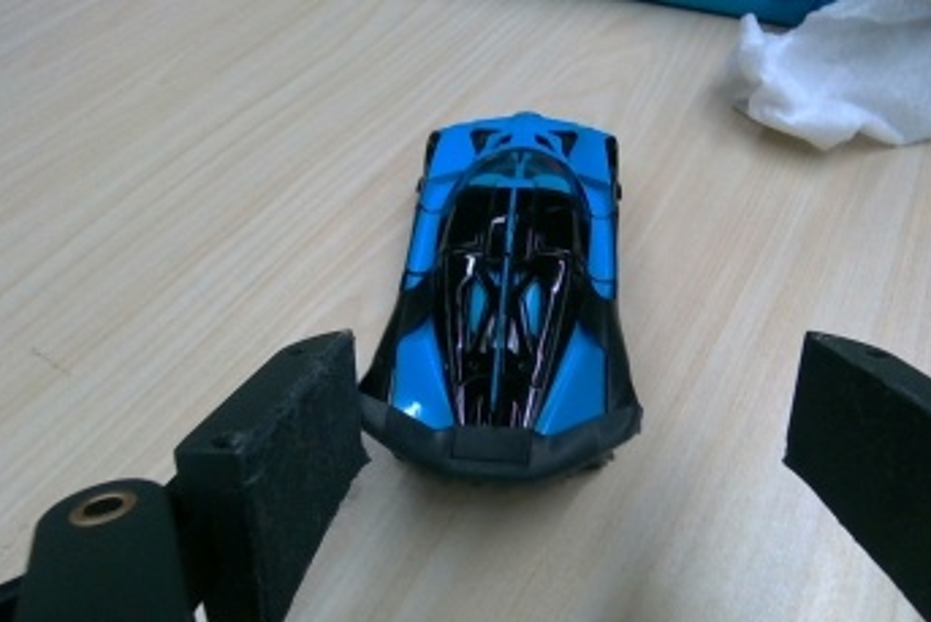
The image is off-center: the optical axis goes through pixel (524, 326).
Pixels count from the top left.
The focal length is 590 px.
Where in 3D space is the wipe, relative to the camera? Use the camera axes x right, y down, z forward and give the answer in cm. [13.4, -9.5, 22.1]
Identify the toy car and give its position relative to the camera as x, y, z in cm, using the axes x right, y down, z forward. [-0.6, 1.5, 14.4]
